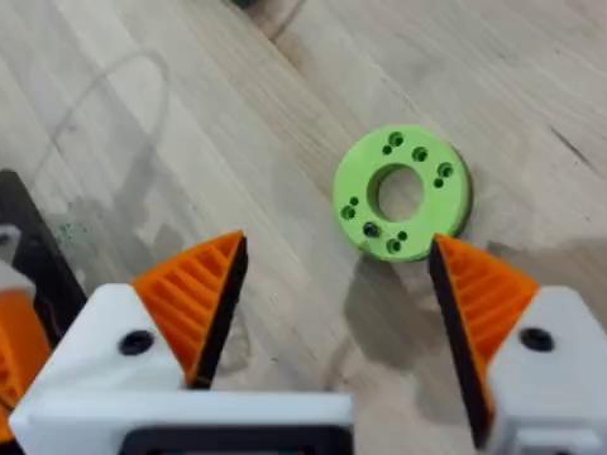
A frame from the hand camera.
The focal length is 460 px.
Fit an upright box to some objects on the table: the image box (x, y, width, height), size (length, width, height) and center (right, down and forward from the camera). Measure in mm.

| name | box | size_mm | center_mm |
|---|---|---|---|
| green plastic ring | [333, 125, 140, 137] | [85, 84, 20] | [64, -22, 300] |

